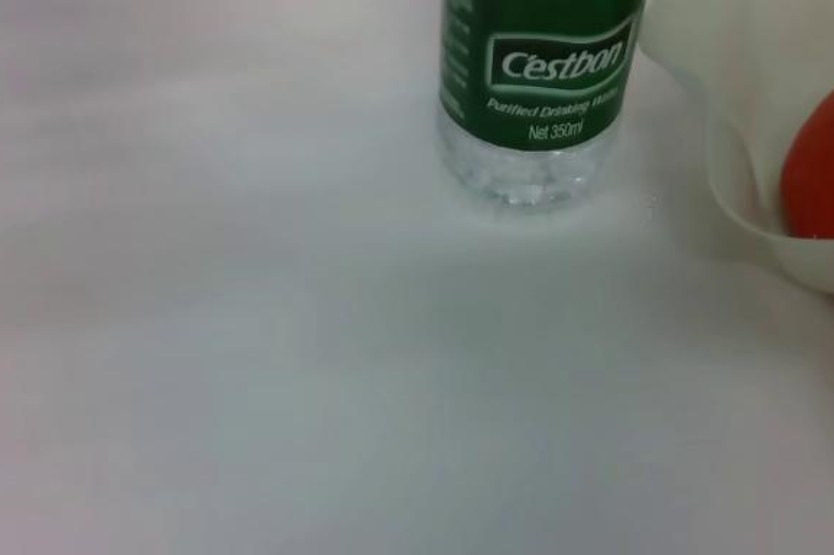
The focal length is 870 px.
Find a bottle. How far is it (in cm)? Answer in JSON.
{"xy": [536, 71], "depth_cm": 24.8}
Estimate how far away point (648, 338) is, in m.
0.265
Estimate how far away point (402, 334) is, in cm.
26.4
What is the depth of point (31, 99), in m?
0.324
